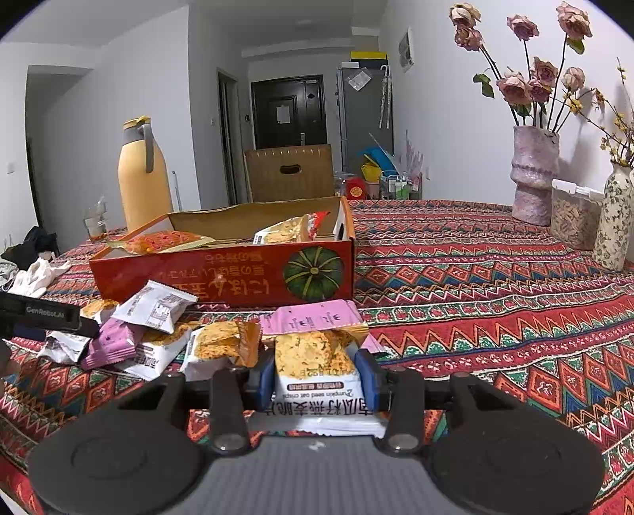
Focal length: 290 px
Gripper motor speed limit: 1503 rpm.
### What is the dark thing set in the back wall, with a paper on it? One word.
Door

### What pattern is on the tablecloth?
Zigzags and diamonds in bands

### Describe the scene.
A table with a colourful patterned cloth holds an open red box and a number of wrapped snack packets. A yellow jug stands behind the box, and vases of flowers are on the right. In the background are a dark door, a chair back and a grey cabinet or fridge.

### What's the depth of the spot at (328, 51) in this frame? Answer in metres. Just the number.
3.59

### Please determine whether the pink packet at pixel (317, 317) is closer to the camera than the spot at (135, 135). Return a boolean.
True

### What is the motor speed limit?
1503 rpm

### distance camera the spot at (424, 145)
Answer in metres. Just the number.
1.76

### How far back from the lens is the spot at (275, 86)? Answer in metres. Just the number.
3.96

